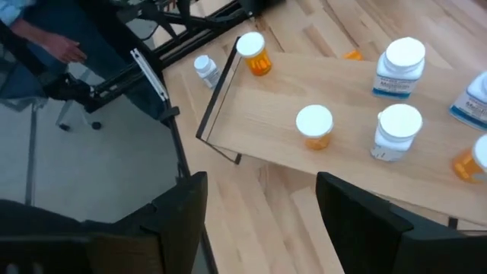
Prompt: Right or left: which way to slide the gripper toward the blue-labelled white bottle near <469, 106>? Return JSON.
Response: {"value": "right"}

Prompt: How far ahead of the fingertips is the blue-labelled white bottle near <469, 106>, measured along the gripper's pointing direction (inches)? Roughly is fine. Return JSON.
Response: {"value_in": 7}

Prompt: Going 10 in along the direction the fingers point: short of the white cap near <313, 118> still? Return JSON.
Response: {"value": false}

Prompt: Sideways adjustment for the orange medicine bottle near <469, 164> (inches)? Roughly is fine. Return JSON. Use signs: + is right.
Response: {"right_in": 9}

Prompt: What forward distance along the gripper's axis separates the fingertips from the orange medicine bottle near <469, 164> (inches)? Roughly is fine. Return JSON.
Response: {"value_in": 6}

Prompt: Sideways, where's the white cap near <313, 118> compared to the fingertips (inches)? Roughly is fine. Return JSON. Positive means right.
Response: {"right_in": 3}

